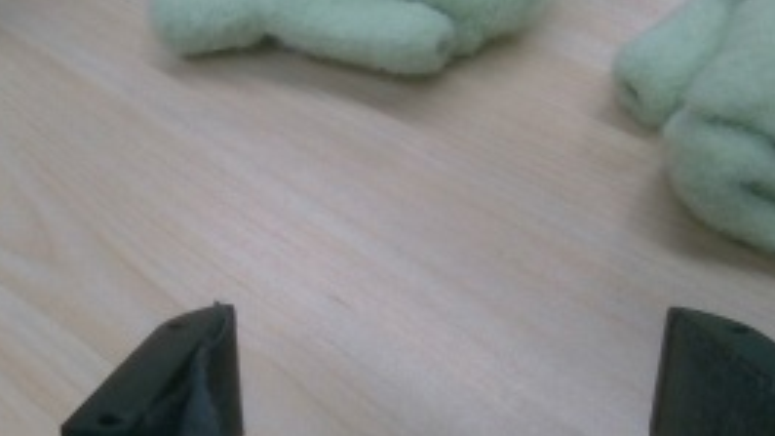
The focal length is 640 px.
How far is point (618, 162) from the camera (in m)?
0.150
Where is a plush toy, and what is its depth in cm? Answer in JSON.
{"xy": [381, 10], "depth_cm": 18.8}
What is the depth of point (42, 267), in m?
0.170
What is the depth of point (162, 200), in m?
0.173
